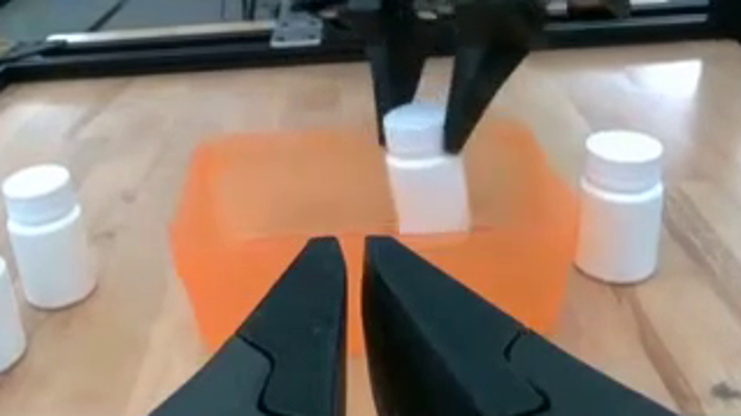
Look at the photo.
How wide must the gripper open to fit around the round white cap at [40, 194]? 33 millimeters.
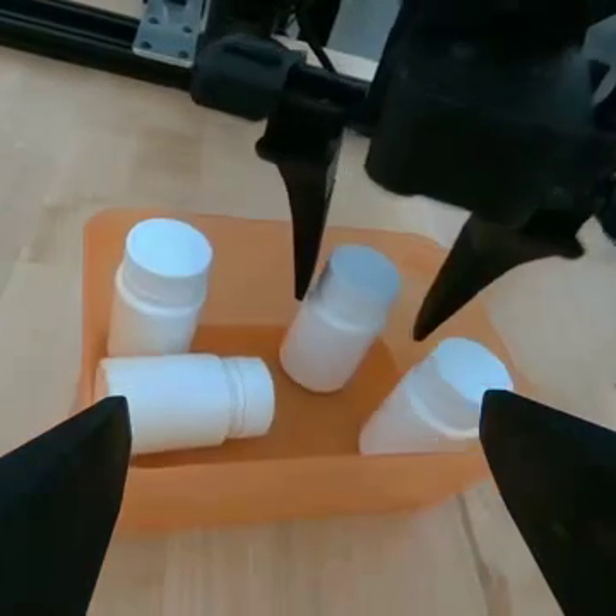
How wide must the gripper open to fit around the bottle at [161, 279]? 36 millimeters.
